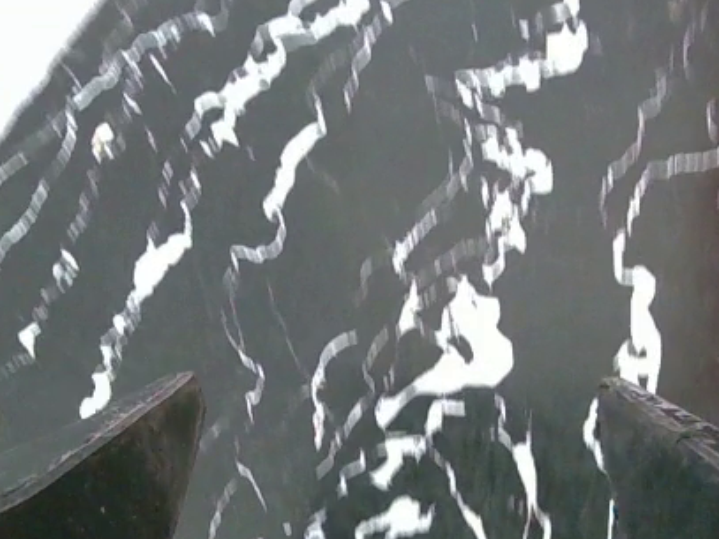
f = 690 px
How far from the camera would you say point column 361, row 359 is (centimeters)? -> 22.9 centimeters from the camera.
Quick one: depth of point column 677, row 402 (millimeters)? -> I'd estimate 201 millimeters.
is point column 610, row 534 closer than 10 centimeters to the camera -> nope
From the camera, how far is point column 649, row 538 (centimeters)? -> Its depth is about 11.1 centimeters.
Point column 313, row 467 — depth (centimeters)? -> Roughly 21.1 centimeters from the viewpoint.
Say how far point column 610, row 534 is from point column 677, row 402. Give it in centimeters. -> Around 4.7 centimeters, point to point.
